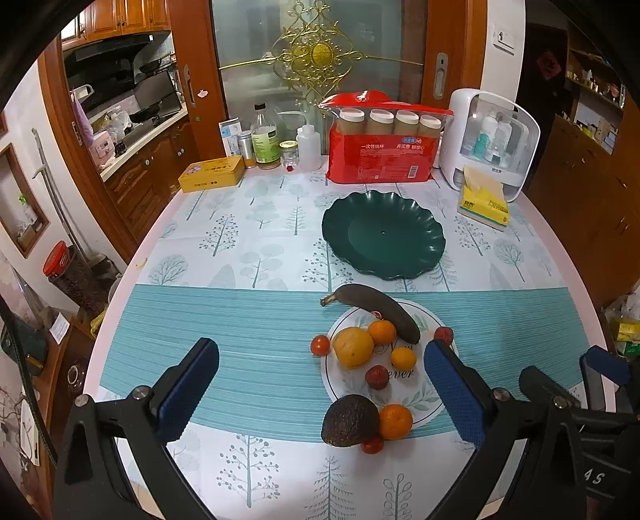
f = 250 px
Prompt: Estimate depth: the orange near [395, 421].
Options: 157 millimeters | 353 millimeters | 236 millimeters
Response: 236 millimeters

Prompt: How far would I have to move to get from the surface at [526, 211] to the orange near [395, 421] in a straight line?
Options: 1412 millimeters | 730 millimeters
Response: 730 millimeters

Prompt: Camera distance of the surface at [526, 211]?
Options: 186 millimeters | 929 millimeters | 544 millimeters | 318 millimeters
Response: 544 millimeters

